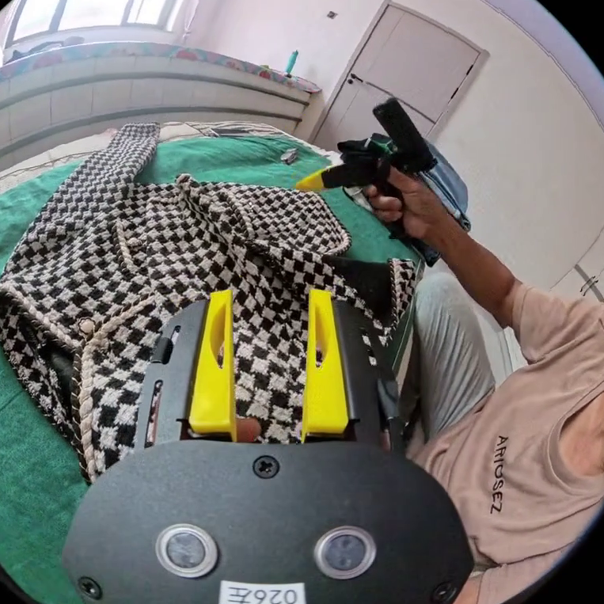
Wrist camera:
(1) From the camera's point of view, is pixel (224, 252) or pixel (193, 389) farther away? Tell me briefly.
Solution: Out of pixel (193, 389) and pixel (224, 252), the one further from the camera is pixel (224, 252).
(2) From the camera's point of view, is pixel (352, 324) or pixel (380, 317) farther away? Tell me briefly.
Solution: Out of pixel (380, 317) and pixel (352, 324), the one further from the camera is pixel (380, 317).
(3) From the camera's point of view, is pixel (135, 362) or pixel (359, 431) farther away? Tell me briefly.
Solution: Out of pixel (359, 431) and pixel (135, 362), the one further from the camera is pixel (135, 362).
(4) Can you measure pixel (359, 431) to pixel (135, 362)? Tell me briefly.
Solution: The estimated distance from pixel (135, 362) to pixel (359, 431) is 0.201 m.
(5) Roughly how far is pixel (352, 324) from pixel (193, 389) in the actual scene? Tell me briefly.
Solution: Measured point to point, pixel (352, 324) and pixel (193, 389) are 0.073 m apart.
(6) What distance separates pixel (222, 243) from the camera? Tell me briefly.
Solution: Pixel (222, 243) lies at roughly 0.269 m from the camera.
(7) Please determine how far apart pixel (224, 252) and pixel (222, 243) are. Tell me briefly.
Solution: The vector from pixel (224, 252) to pixel (222, 243) has a length of 0.015 m.
